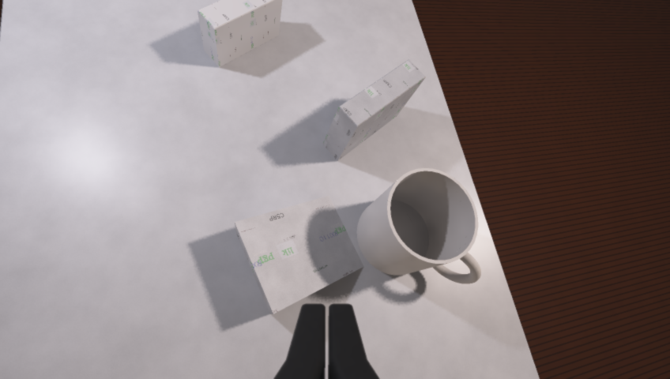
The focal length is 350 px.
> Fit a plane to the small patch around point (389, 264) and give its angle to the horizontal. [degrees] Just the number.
90
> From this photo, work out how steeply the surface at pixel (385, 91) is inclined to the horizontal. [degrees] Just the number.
0
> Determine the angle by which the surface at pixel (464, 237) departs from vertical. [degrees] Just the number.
0
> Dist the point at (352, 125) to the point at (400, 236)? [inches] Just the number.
6
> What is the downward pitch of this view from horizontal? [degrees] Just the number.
67
